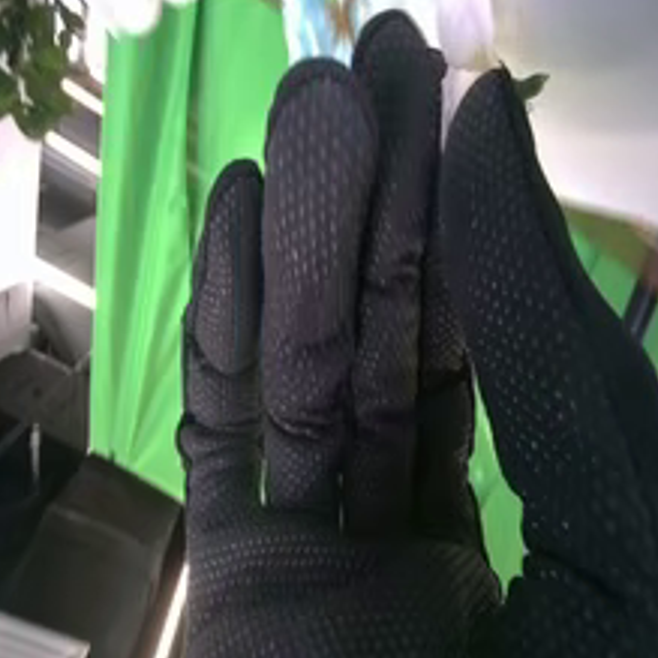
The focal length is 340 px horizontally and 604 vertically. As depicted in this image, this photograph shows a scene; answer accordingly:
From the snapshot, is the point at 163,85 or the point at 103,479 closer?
the point at 163,85

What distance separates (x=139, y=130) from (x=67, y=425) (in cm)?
204.7

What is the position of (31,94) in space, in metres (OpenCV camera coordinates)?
(-1.987, -0.882, 2.273)

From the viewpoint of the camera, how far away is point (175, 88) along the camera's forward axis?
108.2 centimetres

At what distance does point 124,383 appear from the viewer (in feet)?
4.167

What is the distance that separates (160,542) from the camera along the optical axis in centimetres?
220.6

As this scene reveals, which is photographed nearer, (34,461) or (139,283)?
(139,283)

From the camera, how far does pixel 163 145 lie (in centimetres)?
112.3

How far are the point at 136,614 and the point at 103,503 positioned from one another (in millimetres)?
535

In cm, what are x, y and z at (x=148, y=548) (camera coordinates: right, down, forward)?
(-115.1, 78.8, 217.4)

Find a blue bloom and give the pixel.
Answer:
[316, 25]

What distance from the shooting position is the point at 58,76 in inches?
89.29

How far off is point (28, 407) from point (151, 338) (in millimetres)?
2107

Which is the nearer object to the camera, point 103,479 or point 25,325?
point 103,479

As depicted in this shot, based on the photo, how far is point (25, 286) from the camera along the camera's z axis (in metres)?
3.099

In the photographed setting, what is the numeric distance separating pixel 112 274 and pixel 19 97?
1.804 metres

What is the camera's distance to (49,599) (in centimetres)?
188.0

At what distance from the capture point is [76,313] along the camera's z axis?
11.023 feet
